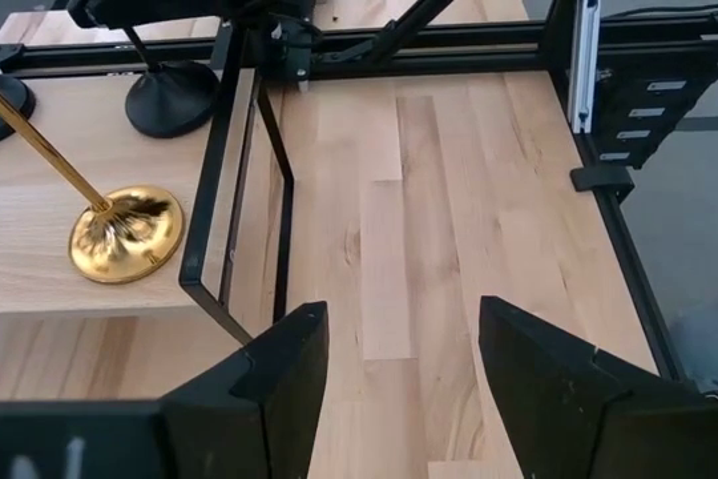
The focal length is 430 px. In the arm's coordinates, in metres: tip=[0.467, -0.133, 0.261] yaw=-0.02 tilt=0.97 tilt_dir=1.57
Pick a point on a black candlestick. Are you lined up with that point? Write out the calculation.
Black candlestick: at (170, 95)
Going straight down, the gripper lands at: (390, 471)
Offset right in the image ≈ -0.151 m
Offset up in the image ≈ 0.212 m
Image right, in the arm's axes = (cos(yaw), sin(yaw)) = (cos(-0.02), sin(-0.02)) = (1.000, -0.020)
Image up, in the arm's axes = (-sin(yaw), cos(yaw)) = (0.020, 1.000)
Move = offset right × image right + offset up × image up = -0.151 × (1.000, -0.020) + 0.212 × (0.020, 1.000) = (-0.147, 0.215) m
New position = tip + move = (0.467, -0.133) + (-0.147, 0.215) = (0.320, 0.082) m
Length of the move = √((-0.147)² + 0.215²) = 0.260 m
Lined up (within 0.02 m)? 0.260 ≥ 0.02, so no
